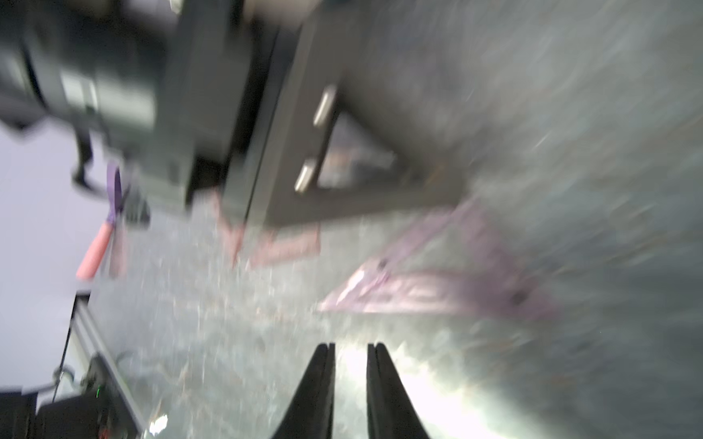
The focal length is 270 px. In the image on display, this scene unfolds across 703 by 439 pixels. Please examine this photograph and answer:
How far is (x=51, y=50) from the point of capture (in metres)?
0.075

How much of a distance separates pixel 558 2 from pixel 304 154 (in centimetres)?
14.3

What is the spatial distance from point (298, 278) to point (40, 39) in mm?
163

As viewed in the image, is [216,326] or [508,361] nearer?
[508,361]

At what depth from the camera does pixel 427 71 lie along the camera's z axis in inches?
6.31

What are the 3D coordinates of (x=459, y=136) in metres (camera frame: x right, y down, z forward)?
(0.058, -0.042, 0.145)

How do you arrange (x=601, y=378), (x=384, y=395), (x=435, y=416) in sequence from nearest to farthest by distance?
1. (x=384, y=395)
2. (x=601, y=378)
3. (x=435, y=416)

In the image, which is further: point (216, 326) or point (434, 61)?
point (216, 326)

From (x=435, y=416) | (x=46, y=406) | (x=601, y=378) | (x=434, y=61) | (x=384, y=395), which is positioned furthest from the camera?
(x=46, y=406)

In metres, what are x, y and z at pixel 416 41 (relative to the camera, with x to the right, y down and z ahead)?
(0.041, -0.105, 0.167)

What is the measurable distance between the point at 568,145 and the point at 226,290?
268 millimetres

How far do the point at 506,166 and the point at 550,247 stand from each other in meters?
0.039

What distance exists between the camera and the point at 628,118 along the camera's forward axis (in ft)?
0.355

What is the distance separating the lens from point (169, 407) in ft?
0.938

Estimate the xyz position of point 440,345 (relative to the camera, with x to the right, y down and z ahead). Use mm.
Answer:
(45, 59, 140)

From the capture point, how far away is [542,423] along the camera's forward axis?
11.5 cm

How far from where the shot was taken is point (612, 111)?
11.1 cm

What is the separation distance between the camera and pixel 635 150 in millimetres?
106

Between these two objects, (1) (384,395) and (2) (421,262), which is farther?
(2) (421,262)

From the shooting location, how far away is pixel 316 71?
78 mm

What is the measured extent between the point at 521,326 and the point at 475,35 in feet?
0.462

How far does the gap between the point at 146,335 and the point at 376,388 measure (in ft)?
1.275

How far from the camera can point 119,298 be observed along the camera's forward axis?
417 millimetres
